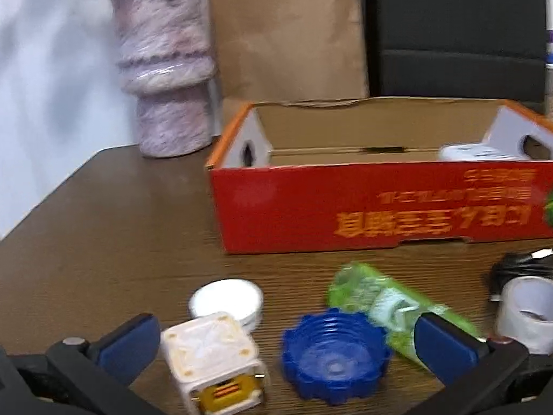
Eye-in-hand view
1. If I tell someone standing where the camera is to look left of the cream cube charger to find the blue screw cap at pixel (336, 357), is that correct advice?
No.
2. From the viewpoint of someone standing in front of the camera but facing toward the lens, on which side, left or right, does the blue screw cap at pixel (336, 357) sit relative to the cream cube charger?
Left.
